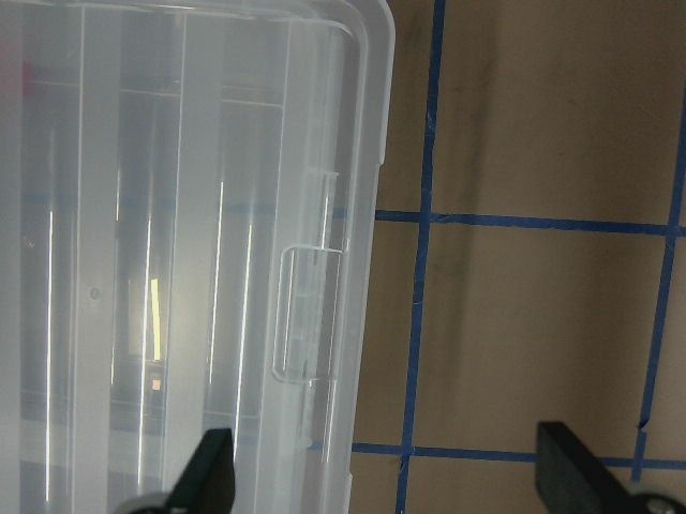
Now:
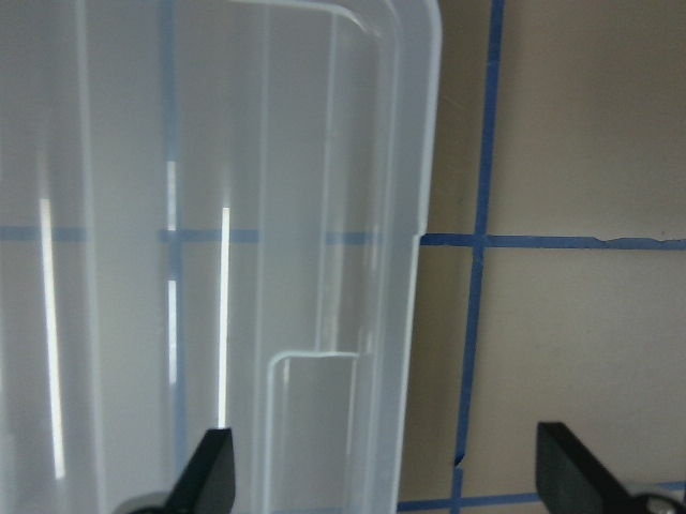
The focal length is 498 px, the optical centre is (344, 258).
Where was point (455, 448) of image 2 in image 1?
[640, 412]
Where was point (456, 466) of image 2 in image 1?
[640, 428]
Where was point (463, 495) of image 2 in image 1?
[645, 457]
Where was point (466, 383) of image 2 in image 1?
[654, 355]
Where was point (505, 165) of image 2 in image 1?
out of view
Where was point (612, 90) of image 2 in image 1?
out of view
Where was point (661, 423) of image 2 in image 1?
out of view
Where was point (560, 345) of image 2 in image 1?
out of view
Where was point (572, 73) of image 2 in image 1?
out of view
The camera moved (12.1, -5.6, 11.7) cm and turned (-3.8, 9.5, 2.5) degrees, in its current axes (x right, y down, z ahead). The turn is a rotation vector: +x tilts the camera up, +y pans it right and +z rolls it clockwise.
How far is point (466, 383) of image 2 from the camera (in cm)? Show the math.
Same point in image 1: (654, 355)
Lens distortion: small
Corrected for the turn = (654, 355) rotated by (3.8, -9.5, -2.5) degrees = (550, 304)
Shift in x = 550 - 466 = 84 px
Pixels from centre = 550 - 344 = 206 px
Depth = (focal length * move right - pixels from centre * move ahead) / shift = (498 * 12.1 - 206 * 11.7) / 84 = (6025.8 - 2410.2) / 84 = 3615.6 / 84 = 43.0 cm
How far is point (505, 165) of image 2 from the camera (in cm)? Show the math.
Same point in image 1: out of view, so can't triangulate
Estimated depth: about 39.1 cm
